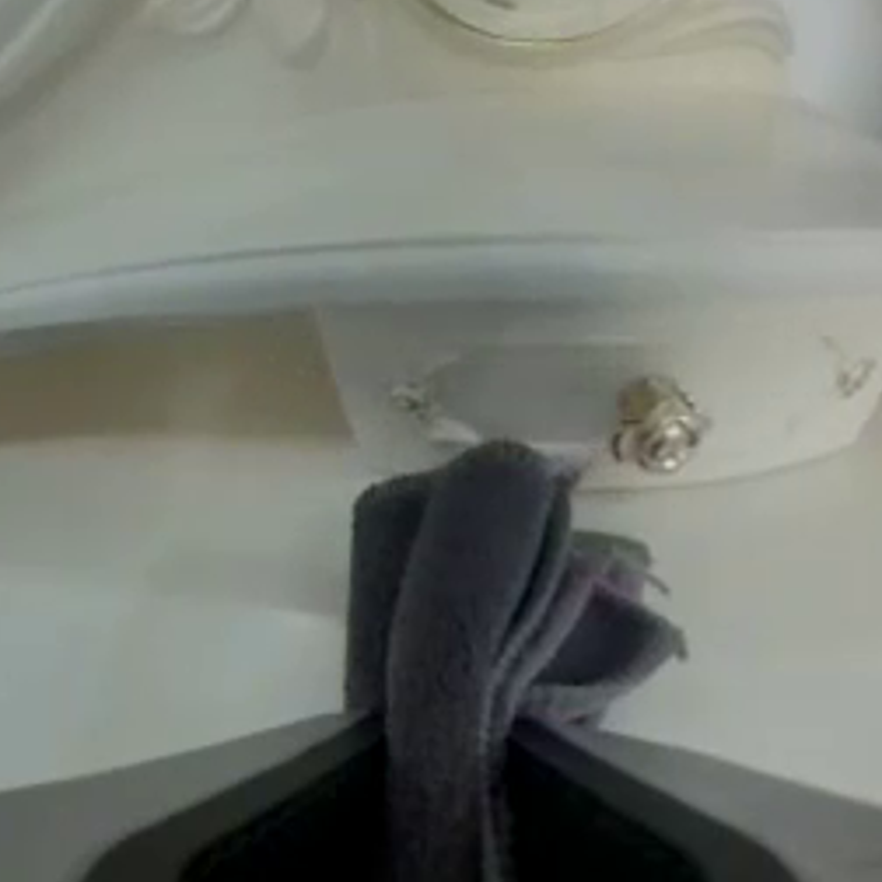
**Question:** Measured side to side, is the drawer knob larger than 4.6 centimetres? True or false?
**Answer:** false

**Question:** the depth at the folded dark cloth? I need it in centimetres. Round it. Spell it out.
**Answer:** eleven centimetres

**Question:** Estimate how far from the lens the drawer knob is. I need it in centimetres. Round it. Spell it out.
**Answer:** twelve centimetres

